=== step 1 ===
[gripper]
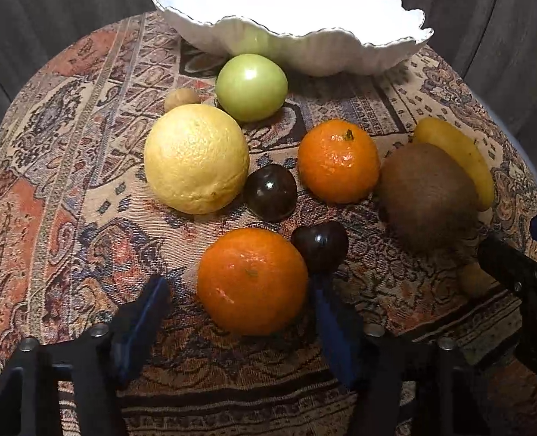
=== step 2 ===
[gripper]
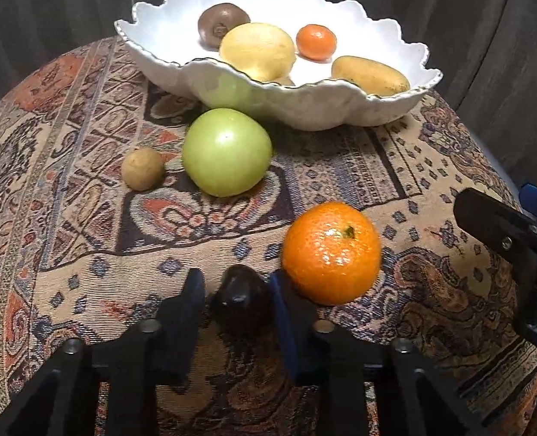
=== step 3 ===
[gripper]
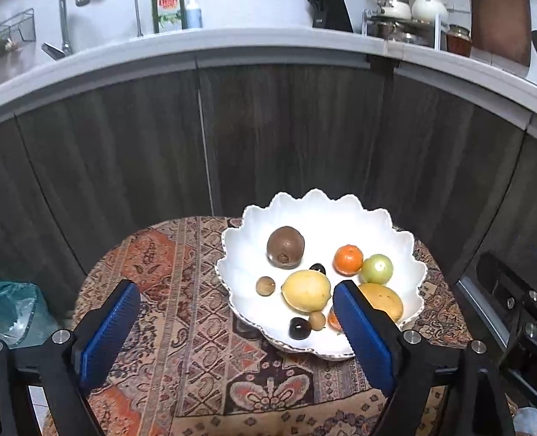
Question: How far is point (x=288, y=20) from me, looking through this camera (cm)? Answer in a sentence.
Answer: Judging by eye, point (x=288, y=20) is 84.8 cm from the camera.

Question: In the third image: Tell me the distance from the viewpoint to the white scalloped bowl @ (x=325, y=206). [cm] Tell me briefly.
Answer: The depth of the white scalloped bowl @ (x=325, y=206) is 44.1 cm.

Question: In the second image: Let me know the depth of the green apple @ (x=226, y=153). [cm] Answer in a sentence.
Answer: The camera's distance to the green apple @ (x=226, y=153) comes out to 12.4 cm.

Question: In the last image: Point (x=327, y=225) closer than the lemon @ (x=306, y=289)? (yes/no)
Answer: No

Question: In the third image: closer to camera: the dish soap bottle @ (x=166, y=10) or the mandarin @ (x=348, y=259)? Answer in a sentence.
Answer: Of the dish soap bottle @ (x=166, y=10) and the mandarin @ (x=348, y=259), nearest the camera position is the mandarin.

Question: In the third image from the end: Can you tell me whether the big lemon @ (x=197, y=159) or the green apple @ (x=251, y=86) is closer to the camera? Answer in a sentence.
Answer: When the big lemon @ (x=197, y=159) and the green apple @ (x=251, y=86) are compared by distance to the camera, the closer is the big lemon.

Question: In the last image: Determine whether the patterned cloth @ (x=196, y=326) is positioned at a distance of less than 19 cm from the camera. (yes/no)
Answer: No

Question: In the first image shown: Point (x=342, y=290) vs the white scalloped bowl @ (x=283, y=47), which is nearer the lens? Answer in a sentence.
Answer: Between point (x=342, y=290) and the white scalloped bowl @ (x=283, y=47), the lens is nearest to point (x=342, y=290).

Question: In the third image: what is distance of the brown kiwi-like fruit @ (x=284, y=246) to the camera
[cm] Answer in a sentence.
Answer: The distance from the camera to the brown kiwi-like fruit @ (x=284, y=246) is 37.0 cm.

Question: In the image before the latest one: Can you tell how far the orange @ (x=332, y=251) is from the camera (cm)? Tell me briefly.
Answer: The camera is separated from the orange @ (x=332, y=251) by 10.3 cm.

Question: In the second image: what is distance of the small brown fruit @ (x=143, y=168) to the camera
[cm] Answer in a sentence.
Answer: The camera depth at the small brown fruit @ (x=143, y=168) is 13.3 cm.

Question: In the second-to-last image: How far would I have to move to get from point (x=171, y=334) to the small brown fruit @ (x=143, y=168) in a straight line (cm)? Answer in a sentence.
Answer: The 3D distance between point (x=171, y=334) and the small brown fruit @ (x=143, y=168) comes to 9.5 cm.

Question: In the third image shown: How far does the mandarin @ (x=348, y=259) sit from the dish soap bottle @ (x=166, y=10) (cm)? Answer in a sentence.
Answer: The dish soap bottle @ (x=166, y=10) and the mandarin @ (x=348, y=259) are 89.0 cm apart.

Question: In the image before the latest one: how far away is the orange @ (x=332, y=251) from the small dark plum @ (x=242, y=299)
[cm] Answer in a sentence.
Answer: The small dark plum @ (x=242, y=299) and the orange @ (x=332, y=251) sit about 4.1 cm from each other.

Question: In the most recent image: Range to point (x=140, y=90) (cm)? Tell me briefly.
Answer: The depth of point (x=140, y=90) is 40.5 cm.

